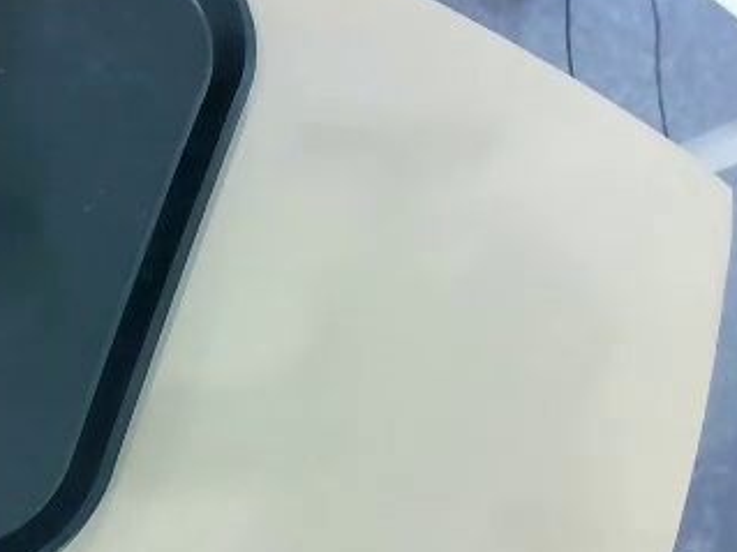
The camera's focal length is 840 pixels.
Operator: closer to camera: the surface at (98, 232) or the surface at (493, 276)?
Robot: The surface at (98, 232) is closer.
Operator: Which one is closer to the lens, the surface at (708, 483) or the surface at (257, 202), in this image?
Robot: The surface at (257, 202) is the nearer one.
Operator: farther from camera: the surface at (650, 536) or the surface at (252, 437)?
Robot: Looks like the surface at (650, 536).
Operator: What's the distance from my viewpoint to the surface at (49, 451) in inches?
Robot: Approximately 10.5 in.
